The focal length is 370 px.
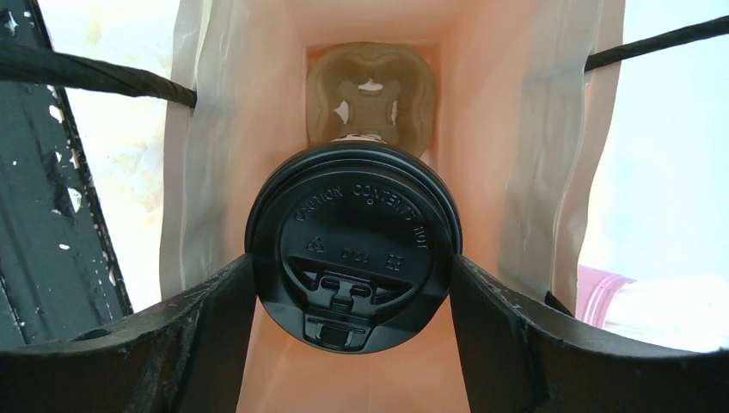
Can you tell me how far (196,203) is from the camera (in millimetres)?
148

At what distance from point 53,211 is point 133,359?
0.28m

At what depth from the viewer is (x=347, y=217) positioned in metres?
0.14

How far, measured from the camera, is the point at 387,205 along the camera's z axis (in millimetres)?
134

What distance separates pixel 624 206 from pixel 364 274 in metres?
0.69

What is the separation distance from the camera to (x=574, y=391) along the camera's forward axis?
6.1 centimetres

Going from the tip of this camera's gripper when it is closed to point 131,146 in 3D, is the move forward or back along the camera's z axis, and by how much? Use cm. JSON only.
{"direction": "forward", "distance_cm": 13.6}

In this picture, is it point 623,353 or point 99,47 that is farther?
point 99,47

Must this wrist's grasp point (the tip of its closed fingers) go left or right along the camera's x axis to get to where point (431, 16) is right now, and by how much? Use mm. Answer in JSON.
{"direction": "right", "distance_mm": 45}

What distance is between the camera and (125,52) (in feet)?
0.90

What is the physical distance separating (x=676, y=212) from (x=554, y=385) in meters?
0.70

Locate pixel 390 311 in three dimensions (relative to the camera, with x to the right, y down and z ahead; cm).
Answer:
(1.0, 4.0, 14.5)

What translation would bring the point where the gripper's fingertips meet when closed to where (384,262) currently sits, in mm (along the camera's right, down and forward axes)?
(11, 0, -9)

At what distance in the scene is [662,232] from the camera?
61.1 centimetres

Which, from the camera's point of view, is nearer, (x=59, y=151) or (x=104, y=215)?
(x=59, y=151)

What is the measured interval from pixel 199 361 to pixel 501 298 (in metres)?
0.08

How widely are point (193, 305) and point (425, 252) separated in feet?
0.26

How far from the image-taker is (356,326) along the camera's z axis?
0.479 feet

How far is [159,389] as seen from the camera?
71mm

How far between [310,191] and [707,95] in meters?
0.66

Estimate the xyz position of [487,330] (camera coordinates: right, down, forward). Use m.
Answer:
(0.034, 0.033, 0.102)

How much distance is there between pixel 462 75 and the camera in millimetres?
212

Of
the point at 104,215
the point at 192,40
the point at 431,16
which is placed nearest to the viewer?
the point at 192,40

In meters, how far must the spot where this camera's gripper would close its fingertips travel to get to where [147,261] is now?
0.23

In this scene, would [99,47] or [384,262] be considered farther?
[99,47]

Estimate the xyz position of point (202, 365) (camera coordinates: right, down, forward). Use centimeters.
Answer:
(-3.9, 3.8, 8.9)

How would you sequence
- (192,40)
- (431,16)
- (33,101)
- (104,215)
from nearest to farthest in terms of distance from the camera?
(192,40)
(431,16)
(33,101)
(104,215)
